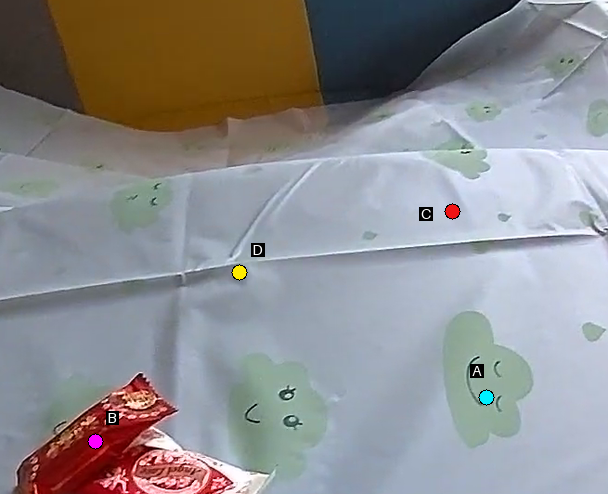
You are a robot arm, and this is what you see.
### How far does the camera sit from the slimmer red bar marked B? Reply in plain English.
Somewhere near 21.3 centimetres.

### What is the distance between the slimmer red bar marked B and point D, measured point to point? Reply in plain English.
That's roughly 12.7 centimetres.

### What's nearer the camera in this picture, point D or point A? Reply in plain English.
The closer one is point A.

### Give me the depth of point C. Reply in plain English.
Looks like 33.3 centimetres.

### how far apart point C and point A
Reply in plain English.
Roughly 12.6 centimetres in a straight line.

